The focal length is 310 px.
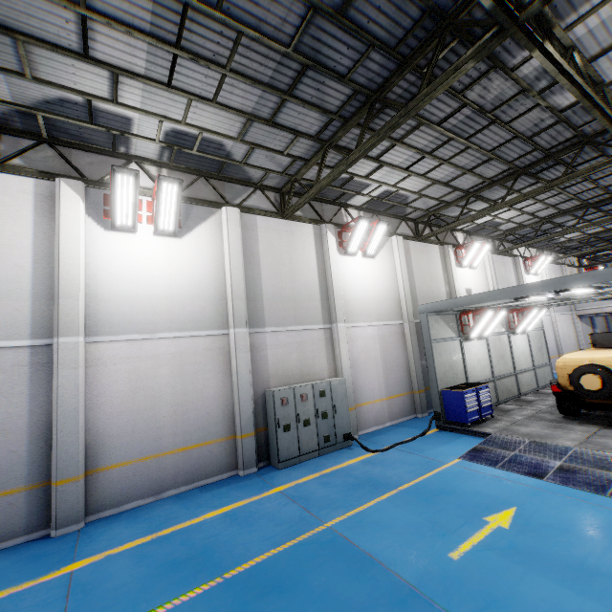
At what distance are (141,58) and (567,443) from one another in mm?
13297

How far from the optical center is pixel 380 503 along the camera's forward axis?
6398 mm

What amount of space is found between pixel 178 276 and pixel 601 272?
1081 centimetres

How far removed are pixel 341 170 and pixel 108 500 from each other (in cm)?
995

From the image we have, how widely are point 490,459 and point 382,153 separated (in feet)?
30.2

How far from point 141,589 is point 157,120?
9327 mm

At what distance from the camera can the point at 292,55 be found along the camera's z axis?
6.09 meters

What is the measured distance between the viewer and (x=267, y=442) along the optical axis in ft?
30.6

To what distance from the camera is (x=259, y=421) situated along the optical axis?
9305mm

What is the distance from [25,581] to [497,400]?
593 inches

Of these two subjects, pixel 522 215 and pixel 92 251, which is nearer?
pixel 92 251

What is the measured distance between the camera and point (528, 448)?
8.16 metres

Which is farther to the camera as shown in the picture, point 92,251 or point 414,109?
point 92,251

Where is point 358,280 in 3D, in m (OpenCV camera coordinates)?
(2.13, -1.04, 12.50)

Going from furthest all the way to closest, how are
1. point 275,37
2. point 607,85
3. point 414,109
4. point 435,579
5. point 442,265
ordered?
point 442,265 > point 607,85 > point 414,109 > point 275,37 > point 435,579

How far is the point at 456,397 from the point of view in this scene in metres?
10.5

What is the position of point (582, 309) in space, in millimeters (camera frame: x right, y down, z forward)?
(21826, 264, 24125)

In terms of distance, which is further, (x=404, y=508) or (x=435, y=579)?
(x=404, y=508)

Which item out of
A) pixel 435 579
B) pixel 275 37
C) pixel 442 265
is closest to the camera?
pixel 435 579

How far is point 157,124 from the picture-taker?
761 cm

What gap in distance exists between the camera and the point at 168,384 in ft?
26.7

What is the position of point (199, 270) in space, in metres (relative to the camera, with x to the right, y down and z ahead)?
(-3.17, -1.06, 9.09)

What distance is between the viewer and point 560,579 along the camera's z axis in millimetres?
4066
